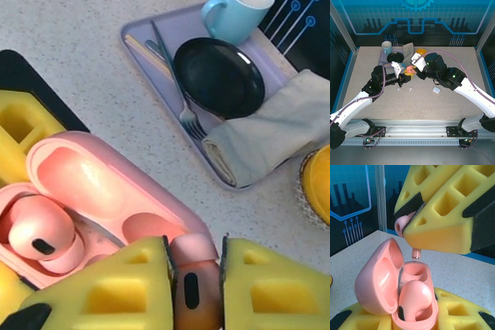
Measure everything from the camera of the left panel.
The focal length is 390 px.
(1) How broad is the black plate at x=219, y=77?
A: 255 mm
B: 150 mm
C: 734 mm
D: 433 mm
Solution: B
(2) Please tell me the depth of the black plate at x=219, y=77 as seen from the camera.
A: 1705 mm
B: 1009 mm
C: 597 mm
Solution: C
